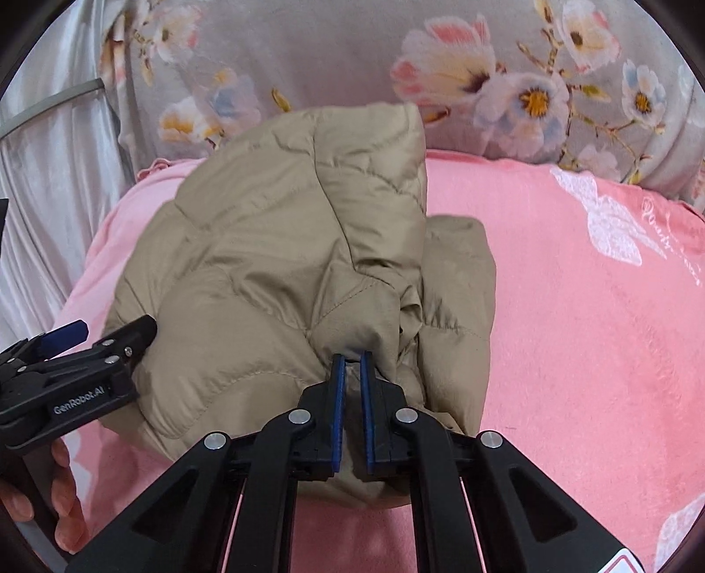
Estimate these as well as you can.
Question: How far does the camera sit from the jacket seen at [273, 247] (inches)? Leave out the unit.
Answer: 5.4

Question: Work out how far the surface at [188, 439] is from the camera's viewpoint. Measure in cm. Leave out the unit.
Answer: 9.6

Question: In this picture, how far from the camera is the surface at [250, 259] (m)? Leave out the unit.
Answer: 0.133

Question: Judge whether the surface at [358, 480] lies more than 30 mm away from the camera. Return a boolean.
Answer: true

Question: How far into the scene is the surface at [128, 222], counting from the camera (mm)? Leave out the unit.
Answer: 378

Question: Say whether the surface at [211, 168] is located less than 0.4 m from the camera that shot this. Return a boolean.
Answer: true

